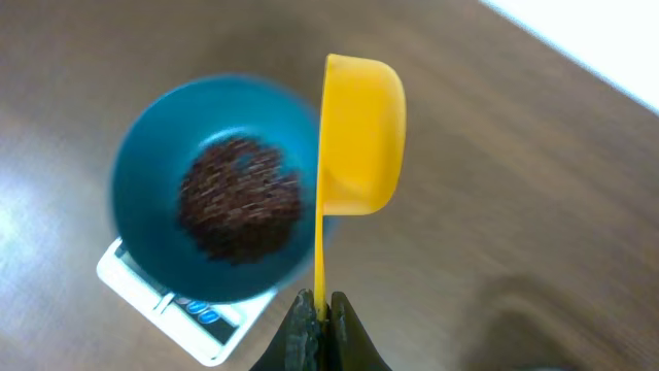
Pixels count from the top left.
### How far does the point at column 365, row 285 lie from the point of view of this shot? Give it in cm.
Close to 33.1 cm.

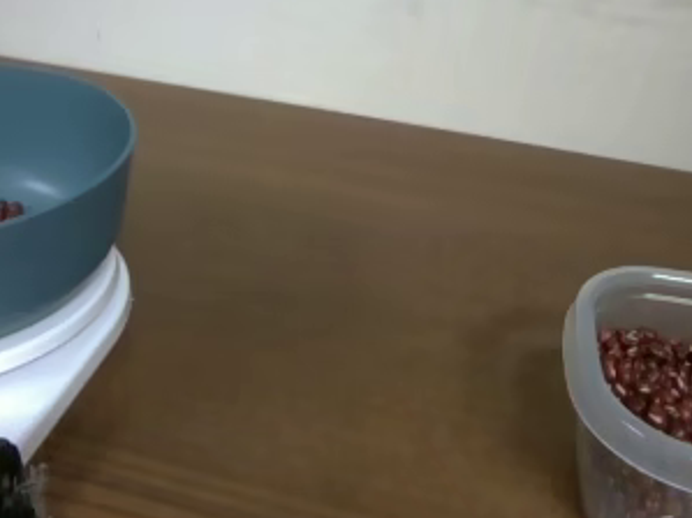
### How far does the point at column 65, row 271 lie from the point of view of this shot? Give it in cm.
Close to 30.6 cm.

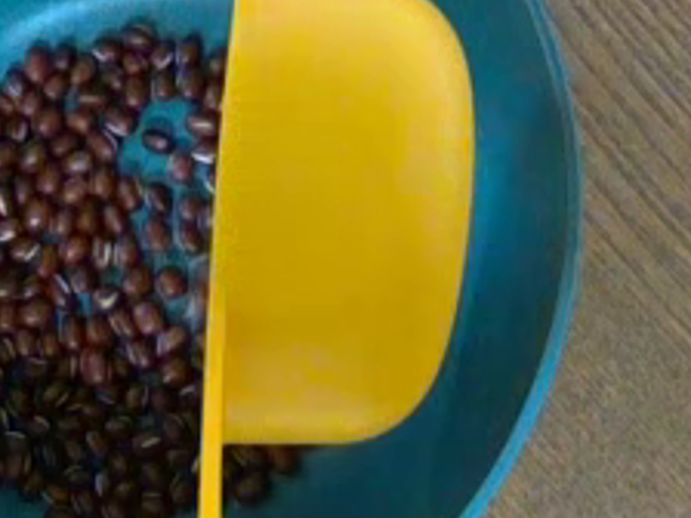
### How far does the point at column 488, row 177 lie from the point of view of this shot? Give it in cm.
Close to 18.4 cm.

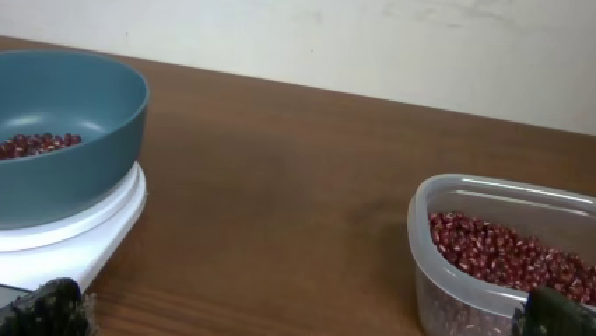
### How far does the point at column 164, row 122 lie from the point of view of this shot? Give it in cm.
Close to 50.3 cm.

